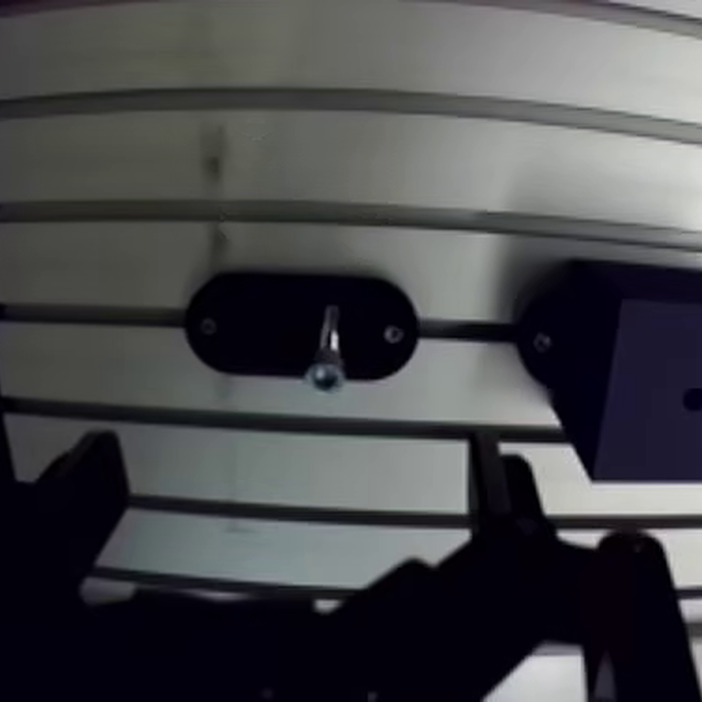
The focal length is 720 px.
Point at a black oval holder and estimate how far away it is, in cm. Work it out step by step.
Pixel: (254, 312)
Edges: (185, 320), (418, 331)
Size in pixels = sqrt((418 - 185)^2 + (331 - 320)^2) = 233 px
Physical size ≈ 10.4 cm
Depth = focal length * physical size / size in pixels = 720 * 10.4 / 233 = 32.1 cm
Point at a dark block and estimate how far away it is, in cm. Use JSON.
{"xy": [656, 357], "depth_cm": 25.6}
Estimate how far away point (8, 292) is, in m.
0.31
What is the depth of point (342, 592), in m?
0.37
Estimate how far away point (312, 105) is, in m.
0.29
